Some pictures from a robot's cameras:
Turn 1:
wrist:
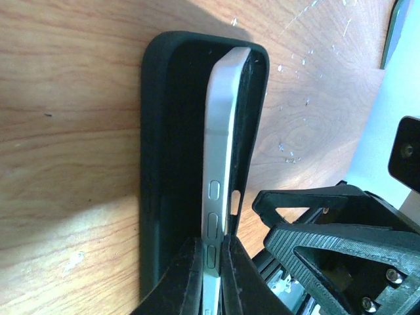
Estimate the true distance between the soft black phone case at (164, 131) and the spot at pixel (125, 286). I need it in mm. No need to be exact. approx. 81mm
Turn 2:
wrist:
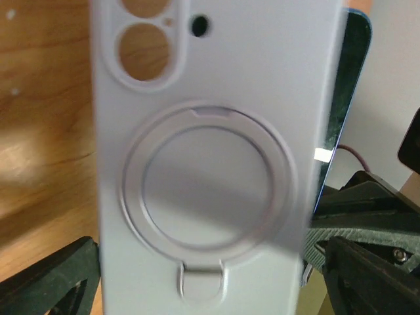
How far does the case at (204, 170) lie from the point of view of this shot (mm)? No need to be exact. approx. 80mm
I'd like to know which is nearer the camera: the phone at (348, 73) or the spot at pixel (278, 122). the spot at pixel (278, 122)
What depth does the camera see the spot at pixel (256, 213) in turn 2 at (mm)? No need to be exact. approx. 84mm
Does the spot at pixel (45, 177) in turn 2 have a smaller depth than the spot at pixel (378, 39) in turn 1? yep
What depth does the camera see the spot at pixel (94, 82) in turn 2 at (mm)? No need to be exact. approx. 73mm
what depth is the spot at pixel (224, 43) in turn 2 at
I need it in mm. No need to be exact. approx. 70mm
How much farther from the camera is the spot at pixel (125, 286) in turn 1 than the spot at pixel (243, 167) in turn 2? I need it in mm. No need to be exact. 44mm
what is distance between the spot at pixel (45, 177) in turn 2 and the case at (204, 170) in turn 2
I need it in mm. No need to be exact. approx. 61mm
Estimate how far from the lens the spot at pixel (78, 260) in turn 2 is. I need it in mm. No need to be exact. approx. 81mm
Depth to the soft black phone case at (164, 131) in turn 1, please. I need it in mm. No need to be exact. approx. 99mm
